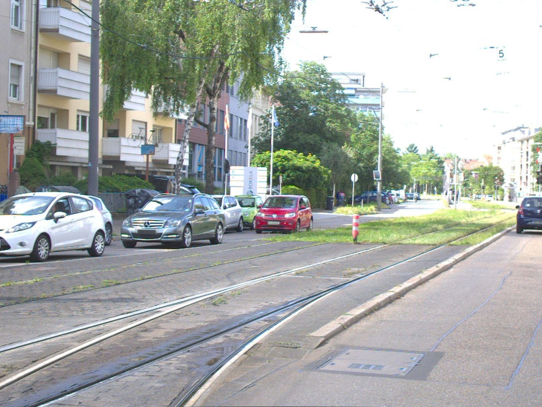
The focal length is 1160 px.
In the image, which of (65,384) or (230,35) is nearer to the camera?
(65,384)

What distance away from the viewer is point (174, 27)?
43.6 meters

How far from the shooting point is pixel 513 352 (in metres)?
11.4

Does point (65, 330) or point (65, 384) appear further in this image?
point (65, 330)

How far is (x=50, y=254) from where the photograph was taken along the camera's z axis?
23.7 m

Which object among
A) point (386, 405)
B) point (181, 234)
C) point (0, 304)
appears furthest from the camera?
point (181, 234)

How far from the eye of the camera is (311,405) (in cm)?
832

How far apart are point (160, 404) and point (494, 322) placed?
664cm

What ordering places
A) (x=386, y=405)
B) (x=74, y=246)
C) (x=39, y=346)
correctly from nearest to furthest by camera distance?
(x=386, y=405)
(x=39, y=346)
(x=74, y=246)

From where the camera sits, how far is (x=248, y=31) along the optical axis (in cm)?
4068

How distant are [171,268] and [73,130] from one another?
3496cm

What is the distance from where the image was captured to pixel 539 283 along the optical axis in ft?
65.5

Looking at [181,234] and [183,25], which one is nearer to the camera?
[181,234]

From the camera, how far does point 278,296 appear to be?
16059 mm

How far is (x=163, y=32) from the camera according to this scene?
4462 cm

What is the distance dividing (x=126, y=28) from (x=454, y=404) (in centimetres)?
3487

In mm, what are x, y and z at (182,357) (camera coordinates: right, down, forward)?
(-787, 1363, 10354)

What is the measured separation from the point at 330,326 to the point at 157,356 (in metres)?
2.61

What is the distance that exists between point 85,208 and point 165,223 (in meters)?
5.19

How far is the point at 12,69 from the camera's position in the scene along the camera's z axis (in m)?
50.9

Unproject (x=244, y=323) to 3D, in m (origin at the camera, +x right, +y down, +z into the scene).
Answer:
(-0.29, 1.30, 12.68)

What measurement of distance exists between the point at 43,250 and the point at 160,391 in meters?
15.5

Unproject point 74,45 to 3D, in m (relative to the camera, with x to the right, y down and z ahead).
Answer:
(-9.68, -7.71, 57.26)
